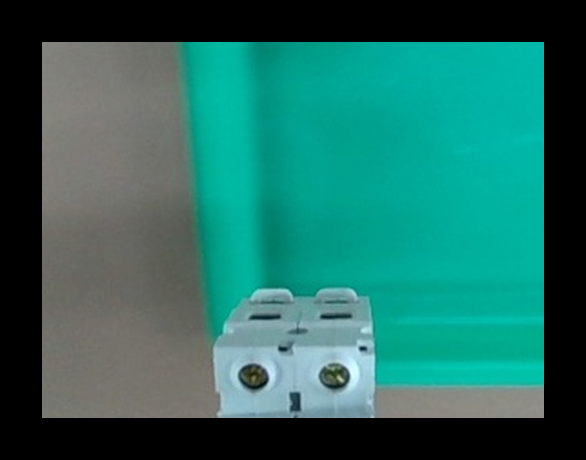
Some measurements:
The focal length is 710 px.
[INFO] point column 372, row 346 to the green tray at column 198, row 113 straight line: 0.212 m
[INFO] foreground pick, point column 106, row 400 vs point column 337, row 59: point column 337, row 59
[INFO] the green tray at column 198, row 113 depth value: 0.342 m
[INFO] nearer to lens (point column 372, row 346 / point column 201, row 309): point column 372, row 346
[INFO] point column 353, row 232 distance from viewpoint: 0.384 m
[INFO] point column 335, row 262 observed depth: 0.391 m
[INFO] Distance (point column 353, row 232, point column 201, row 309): 0.100 m
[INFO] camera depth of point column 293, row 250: 0.391 m
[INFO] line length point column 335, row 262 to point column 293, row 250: 0.024 m
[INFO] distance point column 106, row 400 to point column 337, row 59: 0.251 m
